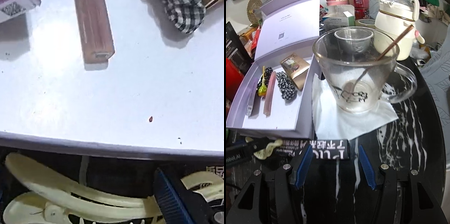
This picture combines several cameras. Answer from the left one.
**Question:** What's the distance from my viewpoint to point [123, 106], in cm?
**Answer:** 13.8 cm

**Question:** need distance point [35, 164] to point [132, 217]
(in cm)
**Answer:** 5.1 cm

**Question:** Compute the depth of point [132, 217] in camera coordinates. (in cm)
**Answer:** 11.2 cm

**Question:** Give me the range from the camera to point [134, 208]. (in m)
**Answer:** 0.113 m

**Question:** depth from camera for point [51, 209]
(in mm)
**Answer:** 106 mm

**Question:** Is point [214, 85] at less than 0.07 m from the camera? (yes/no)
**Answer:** no

